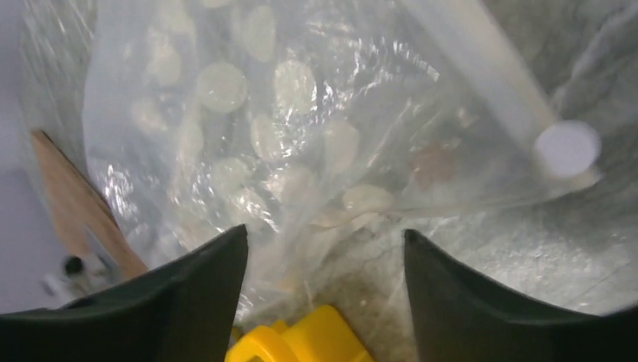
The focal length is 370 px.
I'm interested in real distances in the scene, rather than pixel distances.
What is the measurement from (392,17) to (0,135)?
2.615ft

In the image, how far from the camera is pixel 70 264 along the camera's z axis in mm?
497

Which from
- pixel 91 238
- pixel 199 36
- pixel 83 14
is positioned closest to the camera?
pixel 199 36

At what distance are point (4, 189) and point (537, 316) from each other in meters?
1.000

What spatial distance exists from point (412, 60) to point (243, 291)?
241mm

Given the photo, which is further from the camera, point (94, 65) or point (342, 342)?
point (94, 65)

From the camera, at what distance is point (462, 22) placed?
140mm

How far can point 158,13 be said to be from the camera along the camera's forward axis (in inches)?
10.91

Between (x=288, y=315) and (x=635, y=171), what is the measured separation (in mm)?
234

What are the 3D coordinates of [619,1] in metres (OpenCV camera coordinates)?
(0.091, -0.054, 0.108)

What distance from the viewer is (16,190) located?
80.3cm

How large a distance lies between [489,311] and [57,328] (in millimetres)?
68

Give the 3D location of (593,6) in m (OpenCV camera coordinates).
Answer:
(0.086, -0.055, 0.113)

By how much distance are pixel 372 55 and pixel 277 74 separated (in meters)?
0.065

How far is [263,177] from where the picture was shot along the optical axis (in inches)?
9.94

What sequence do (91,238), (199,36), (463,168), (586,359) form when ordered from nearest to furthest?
(586,359) < (463,168) < (199,36) < (91,238)

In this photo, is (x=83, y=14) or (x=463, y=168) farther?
(x=83, y=14)

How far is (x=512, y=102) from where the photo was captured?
0.136 meters

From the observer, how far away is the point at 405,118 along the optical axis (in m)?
0.169

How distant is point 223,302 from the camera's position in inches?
4.62

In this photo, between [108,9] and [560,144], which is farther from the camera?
[108,9]

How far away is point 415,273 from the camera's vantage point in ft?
0.399

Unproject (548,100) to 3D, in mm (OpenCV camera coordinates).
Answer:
(82, -29, 128)
